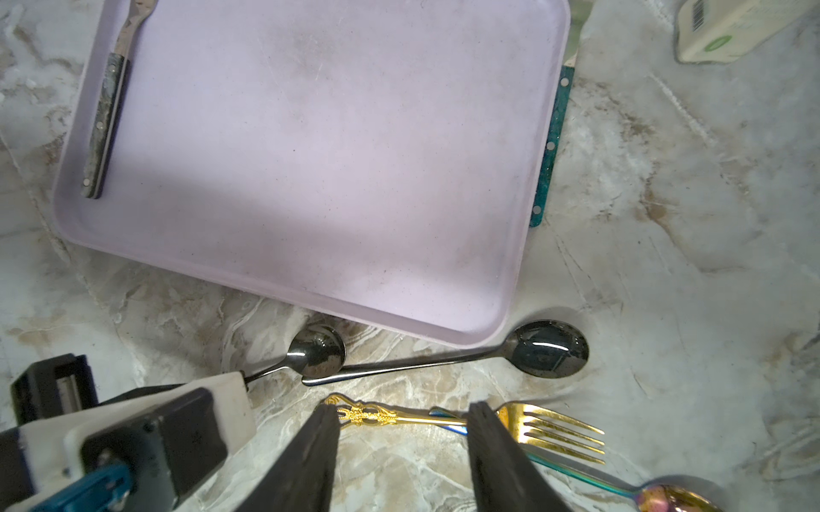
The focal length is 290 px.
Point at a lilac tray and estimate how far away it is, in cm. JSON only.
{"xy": [331, 135], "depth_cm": 23.4}
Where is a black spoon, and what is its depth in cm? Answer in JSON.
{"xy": [545, 347], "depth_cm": 20.2}
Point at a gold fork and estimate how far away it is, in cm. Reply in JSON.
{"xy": [522, 417], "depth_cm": 21.5}
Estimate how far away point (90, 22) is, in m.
0.264
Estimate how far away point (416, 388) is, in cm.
22.4
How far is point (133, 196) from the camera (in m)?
0.246
